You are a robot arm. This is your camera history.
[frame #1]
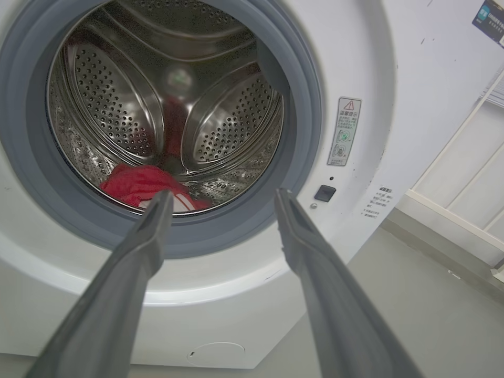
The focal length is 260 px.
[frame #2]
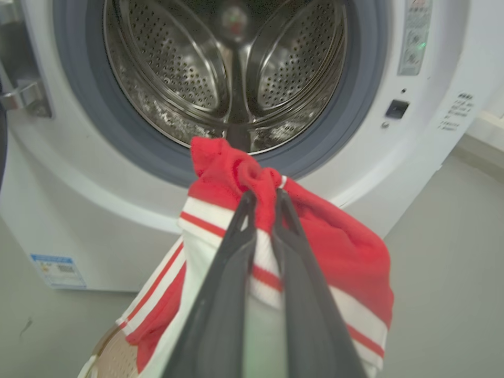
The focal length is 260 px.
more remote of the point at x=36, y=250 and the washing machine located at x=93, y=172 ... the point at x=36, y=250
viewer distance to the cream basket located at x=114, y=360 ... 0.390 m
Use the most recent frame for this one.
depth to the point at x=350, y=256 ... 0.109 m
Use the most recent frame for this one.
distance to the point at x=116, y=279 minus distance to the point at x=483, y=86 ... 0.246 m
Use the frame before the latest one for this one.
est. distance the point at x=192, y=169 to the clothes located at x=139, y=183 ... 0.270 m
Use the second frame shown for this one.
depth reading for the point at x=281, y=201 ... 0.101 m
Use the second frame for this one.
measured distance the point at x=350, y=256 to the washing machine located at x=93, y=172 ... 0.363 m
